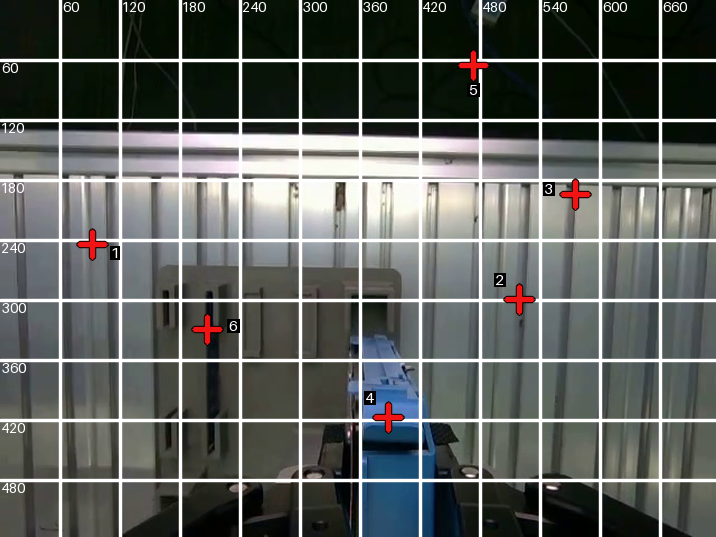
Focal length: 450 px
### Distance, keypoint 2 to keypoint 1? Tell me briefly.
Straight line: 0.376 metres.

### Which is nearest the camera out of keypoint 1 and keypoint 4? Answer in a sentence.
Keypoint 4 is the nearer one.

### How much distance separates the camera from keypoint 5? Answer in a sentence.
Keypoint 5 sits about 1.153 metres away.

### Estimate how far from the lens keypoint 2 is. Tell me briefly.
Approximately 0.389 metres.

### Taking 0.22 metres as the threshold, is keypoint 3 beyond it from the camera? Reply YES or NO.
YES

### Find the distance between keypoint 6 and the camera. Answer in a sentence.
It's about 0.358 metres away.

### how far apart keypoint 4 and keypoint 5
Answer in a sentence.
I'd say 1.219 metres.

